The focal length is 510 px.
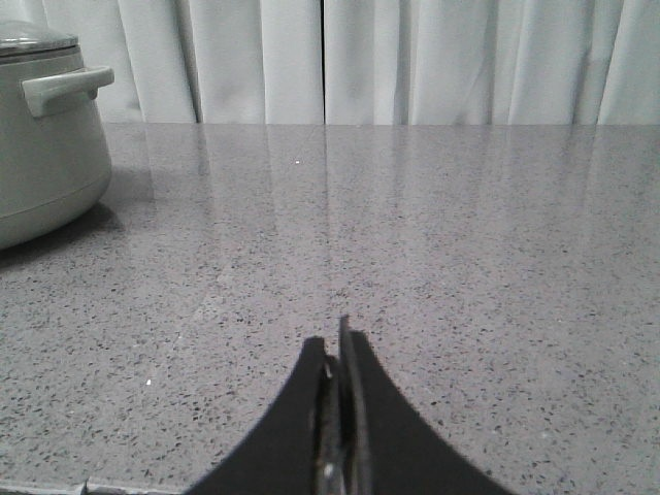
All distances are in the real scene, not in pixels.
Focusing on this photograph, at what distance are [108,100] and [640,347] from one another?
0.77 m

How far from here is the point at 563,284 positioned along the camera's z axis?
12.72 inches

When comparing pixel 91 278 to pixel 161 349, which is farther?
pixel 91 278

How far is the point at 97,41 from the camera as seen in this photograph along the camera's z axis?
74.8 centimetres

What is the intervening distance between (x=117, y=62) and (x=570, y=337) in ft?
2.39

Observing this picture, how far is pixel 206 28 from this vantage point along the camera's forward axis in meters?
0.72

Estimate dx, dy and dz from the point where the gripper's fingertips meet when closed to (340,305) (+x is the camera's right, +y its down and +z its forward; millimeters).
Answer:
(5, 10, 188)

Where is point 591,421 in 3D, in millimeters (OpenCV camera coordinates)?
(112, 79, 218)

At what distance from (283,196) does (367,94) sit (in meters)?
0.33

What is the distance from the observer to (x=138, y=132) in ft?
2.41

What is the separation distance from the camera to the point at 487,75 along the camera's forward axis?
2.334ft

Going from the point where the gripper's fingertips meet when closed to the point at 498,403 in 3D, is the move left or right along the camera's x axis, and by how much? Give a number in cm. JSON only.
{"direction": "right", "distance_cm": 7.4}

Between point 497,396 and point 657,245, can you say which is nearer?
point 497,396

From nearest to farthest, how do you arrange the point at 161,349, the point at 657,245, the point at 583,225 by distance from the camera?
the point at 161,349 → the point at 657,245 → the point at 583,225

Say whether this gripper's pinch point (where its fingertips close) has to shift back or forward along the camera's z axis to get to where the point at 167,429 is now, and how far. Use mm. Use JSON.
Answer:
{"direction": "forward", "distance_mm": 102}

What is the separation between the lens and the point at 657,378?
241 millimetres

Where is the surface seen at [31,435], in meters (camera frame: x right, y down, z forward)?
(-0.126, 0.085, 0.218)

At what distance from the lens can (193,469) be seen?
20.0 cm

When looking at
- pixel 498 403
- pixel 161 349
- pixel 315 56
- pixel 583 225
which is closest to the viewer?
pixel 498 403

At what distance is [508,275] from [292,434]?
0.29 m

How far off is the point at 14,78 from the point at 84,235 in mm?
125

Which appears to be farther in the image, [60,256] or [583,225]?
[583,225]

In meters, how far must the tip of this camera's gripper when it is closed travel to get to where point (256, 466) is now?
0.05

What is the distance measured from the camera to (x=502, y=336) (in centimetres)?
27.3

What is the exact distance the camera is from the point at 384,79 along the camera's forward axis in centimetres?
73.0

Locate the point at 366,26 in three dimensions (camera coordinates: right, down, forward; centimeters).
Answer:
(5.5, -28.8, 70.3)
